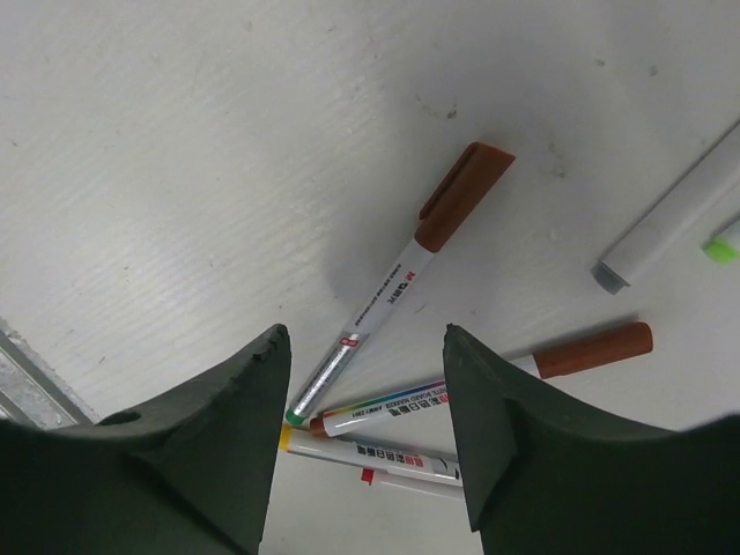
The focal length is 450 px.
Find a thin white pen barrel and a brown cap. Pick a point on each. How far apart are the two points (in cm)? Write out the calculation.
Thin white pen barrel: at (414, 257), depth ~ 17.0 cm
Brown cap: at (481, 164), depth ~ 14.8 cm
Gap in the image plane ~ 3.6 cm
Depth gap = 17.0 - 14.8 = 2.2 cm
Distance = sqrt(gap in the image plane**2 + depth gap**2) = sqrt(3.6**2 + 2.2**2) = 4.2 cm
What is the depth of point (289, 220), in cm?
17.1
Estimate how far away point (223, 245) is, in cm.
17.8
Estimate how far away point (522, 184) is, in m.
0.157
